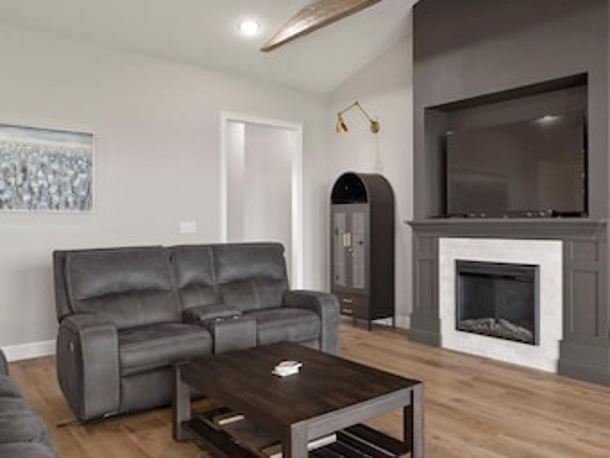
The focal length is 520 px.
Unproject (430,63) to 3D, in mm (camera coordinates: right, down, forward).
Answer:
(1217, -1596, 4851)

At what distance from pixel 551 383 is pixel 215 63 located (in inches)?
179

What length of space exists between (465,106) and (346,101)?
200cm

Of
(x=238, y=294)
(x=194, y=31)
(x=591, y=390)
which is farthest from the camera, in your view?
(x=194, y=31)

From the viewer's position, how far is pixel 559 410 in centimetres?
304

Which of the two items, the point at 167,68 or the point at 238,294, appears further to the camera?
the point at 167,68

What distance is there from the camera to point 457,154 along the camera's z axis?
186 inches

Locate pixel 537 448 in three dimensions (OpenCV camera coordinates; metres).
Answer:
(1.22, 1.15, 2.56)

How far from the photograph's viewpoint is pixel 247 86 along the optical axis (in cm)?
613

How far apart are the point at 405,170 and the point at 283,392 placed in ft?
12.2

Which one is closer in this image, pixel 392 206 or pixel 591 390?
pixel 591 390

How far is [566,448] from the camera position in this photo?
2.53m

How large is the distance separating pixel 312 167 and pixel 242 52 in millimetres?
1657

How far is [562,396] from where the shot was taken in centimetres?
328

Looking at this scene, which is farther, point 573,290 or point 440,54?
point 440,54

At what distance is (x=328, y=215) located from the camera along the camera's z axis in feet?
21.6

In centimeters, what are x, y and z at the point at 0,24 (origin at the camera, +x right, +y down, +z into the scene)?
(-244, -170, 483)

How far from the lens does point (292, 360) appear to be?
9.67 ft

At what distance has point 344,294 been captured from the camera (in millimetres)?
5983

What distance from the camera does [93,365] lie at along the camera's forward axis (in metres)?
3.21

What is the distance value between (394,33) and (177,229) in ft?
10.1

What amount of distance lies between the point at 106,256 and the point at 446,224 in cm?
278

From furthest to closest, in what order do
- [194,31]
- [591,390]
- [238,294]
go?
[194,31] > [238,294] > [591,390]
